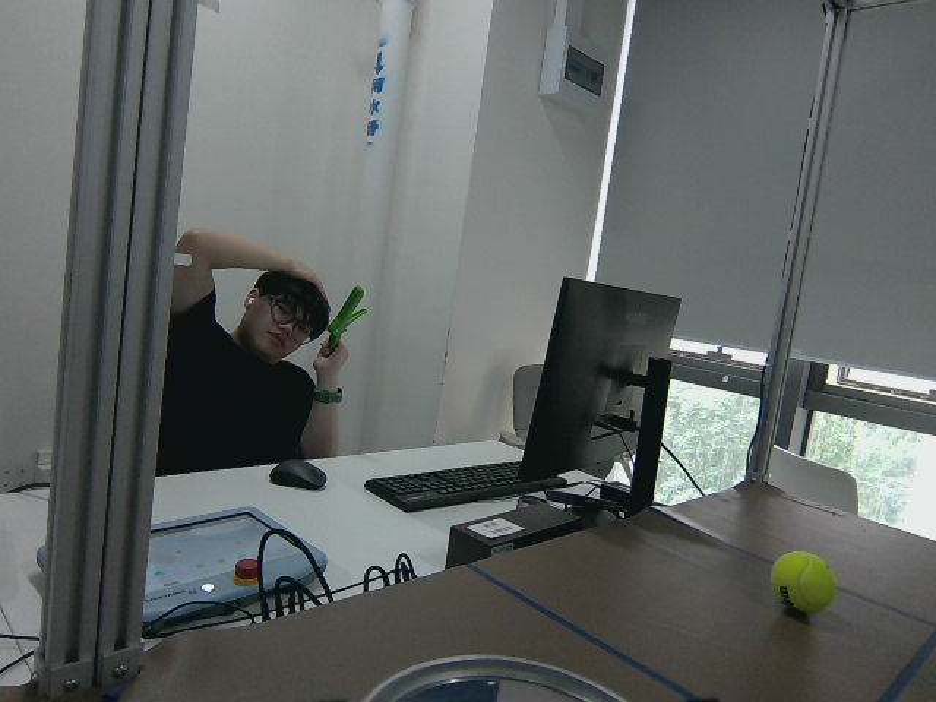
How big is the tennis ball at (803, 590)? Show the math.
Real size ≈ 6.5 cm
Edge pixels: (803, 552), (803, 612)
Size in the image = 612 − 552 = 60 px
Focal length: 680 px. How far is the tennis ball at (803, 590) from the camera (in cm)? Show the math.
Distance from the camera = focal length × real size ÷ size in the image = 680 × 6.5 ÷ 60 = 73.7 cm
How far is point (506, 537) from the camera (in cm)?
98.0
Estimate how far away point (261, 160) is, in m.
2.488
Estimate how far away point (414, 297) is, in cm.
253.0
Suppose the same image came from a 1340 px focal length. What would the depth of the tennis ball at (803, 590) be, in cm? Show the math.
Distance from the camera = focal length × real size ÷ size in the image = 1340 × 6.5 ÷ 60 = 145.2 cm
